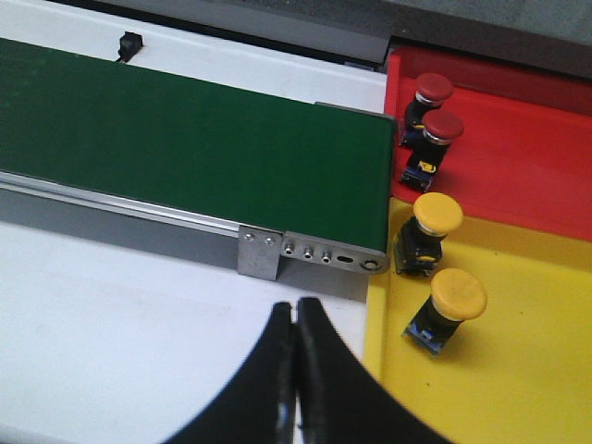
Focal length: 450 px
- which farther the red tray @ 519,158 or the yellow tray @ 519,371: The red tray.
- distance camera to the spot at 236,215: 34cm.
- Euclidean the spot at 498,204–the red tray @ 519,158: 8cm.
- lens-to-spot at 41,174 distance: 34cm.
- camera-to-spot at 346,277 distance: 39cm.
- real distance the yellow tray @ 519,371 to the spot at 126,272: 32cm.
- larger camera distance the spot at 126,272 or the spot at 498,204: The spot at 498,204.
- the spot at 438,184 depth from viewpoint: 47cm.
